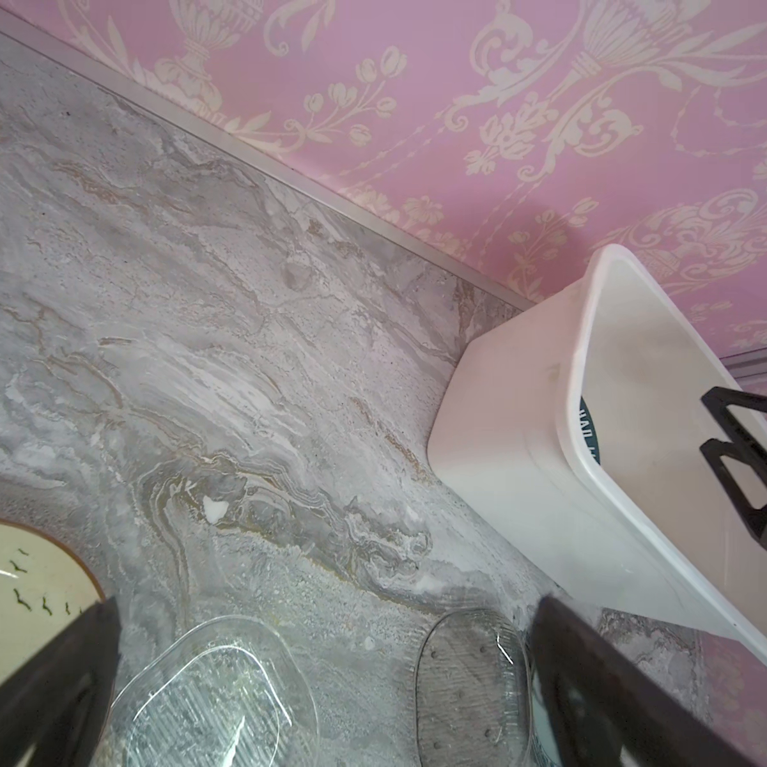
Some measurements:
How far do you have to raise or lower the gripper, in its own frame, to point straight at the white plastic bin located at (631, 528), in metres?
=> The up/down move of the end effector in its own frame that lines it up with the white plastic bin located at (631, 528) is 0.143 m down.
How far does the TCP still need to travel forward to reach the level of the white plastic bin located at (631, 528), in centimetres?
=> Projected onto the approach axis, the distance from the fingertips to the white plastic bin located at (631, 528) comes to 16.7 cm.
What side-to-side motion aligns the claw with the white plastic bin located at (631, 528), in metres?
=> The side-to-side move that centers the gripper on the white plastic bin located at (631, 528) is 0.220 m to the right.
